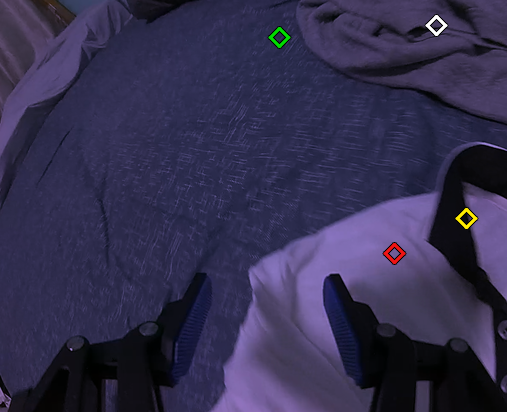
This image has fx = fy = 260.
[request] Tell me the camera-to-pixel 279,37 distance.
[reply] 305mm.
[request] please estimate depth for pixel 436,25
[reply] 176mm.
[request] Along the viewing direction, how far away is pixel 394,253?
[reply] 145mm.
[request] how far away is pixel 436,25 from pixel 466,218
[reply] 222mm.
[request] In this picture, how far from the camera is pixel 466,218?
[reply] 124mm.
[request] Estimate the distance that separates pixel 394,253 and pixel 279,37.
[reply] 315mm.
